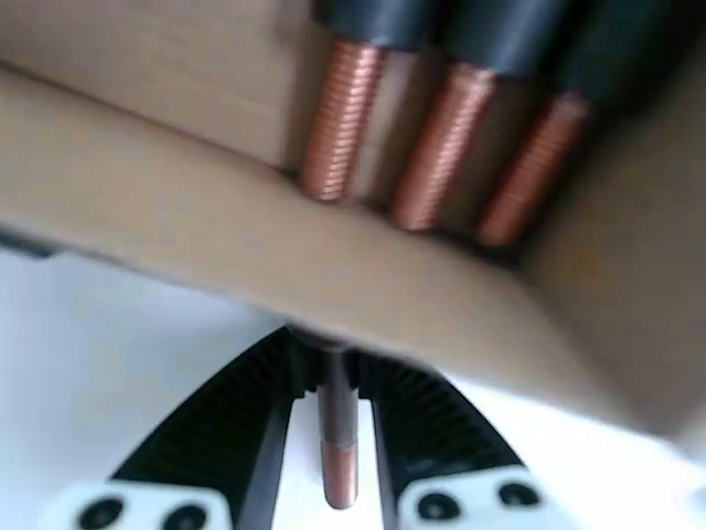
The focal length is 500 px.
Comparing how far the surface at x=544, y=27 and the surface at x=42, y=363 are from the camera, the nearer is the surface at x=544, y=27.
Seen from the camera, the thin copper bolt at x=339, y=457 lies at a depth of 14 cm.
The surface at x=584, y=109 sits 9 cm from the camera.
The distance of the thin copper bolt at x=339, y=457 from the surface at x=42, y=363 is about 9 cm.
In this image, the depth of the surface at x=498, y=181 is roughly 10 cm.
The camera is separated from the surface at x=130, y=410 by 15 cm.
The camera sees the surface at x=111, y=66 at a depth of 10 cm.
